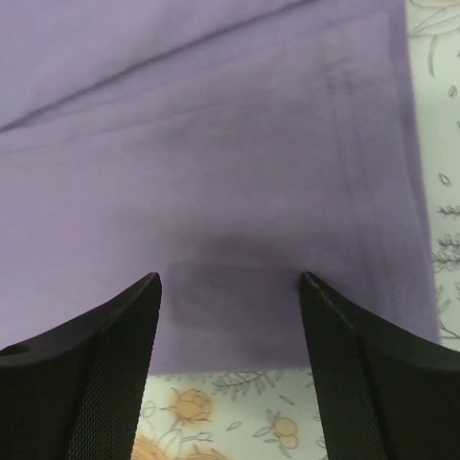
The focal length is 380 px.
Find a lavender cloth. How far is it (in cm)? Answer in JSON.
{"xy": [244, 162], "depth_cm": 14.9}
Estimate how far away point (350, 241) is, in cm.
14.5
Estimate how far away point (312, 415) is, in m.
0.165
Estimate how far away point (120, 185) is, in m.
0.165
